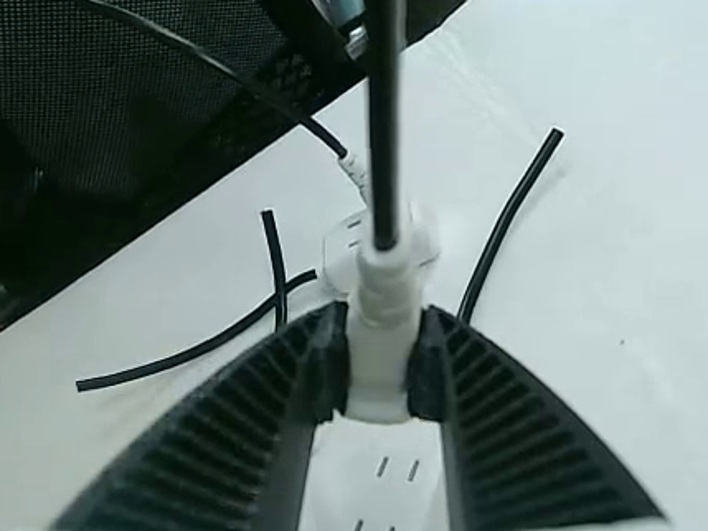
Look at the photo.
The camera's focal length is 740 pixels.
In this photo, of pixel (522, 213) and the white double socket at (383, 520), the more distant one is pixel (522, 213).
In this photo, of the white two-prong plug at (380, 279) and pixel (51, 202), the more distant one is pixel (51, 202).
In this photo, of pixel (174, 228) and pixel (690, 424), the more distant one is pixel (174, 228).
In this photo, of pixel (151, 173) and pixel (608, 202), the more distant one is pixel (151, 173).
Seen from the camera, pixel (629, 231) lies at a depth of 27.8 cm.
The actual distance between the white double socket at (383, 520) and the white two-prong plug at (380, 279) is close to 14.1 cm.
